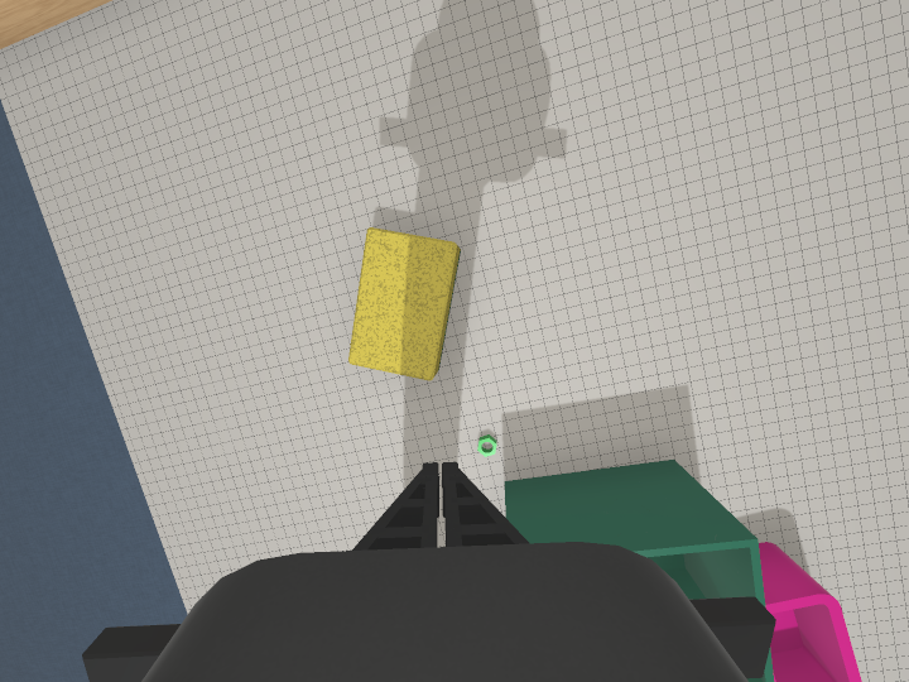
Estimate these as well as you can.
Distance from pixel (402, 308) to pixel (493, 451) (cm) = 15
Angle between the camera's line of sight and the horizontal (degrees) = 80
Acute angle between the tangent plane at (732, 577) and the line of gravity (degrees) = 0
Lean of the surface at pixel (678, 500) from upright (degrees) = 0
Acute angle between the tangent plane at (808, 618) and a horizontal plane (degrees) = 90
